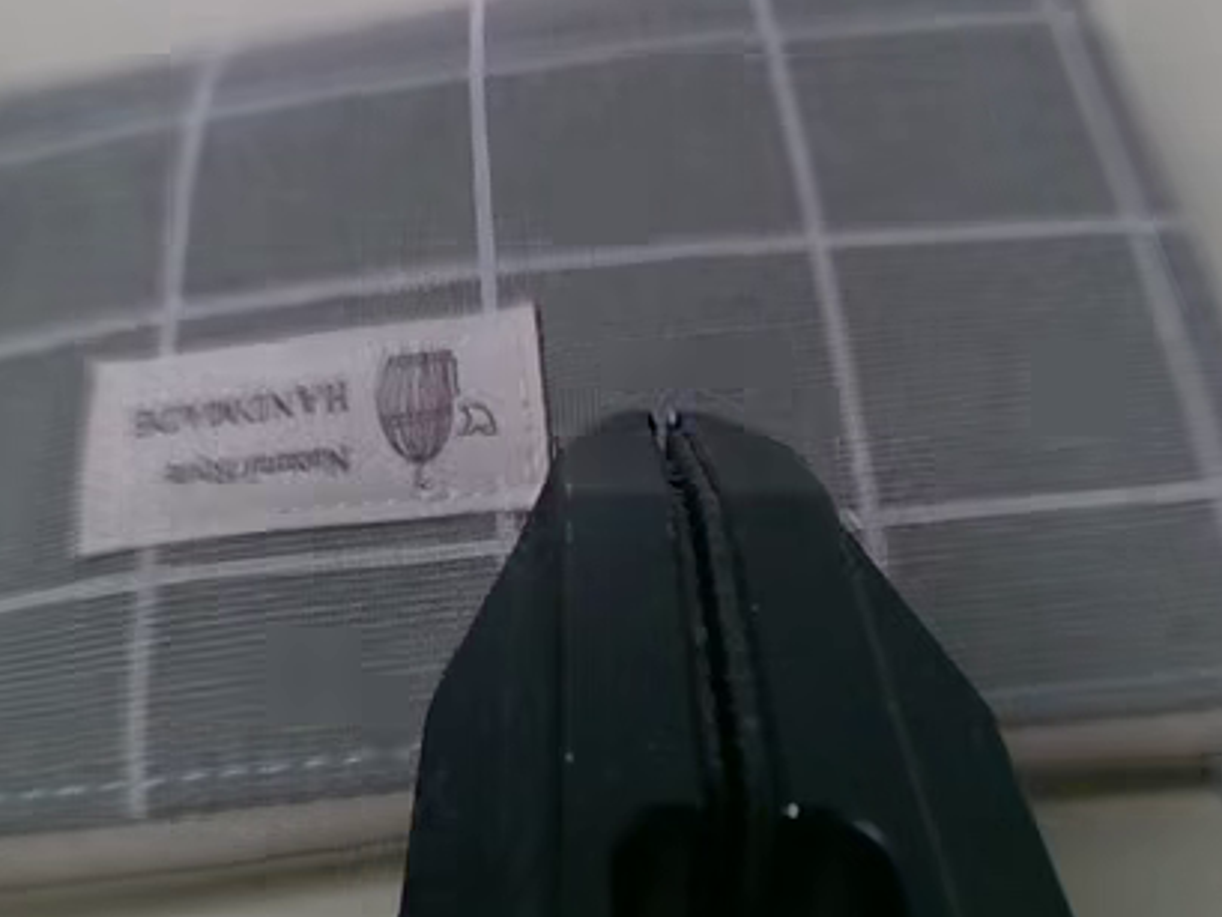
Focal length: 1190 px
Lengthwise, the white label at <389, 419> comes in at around 56 millimetres.
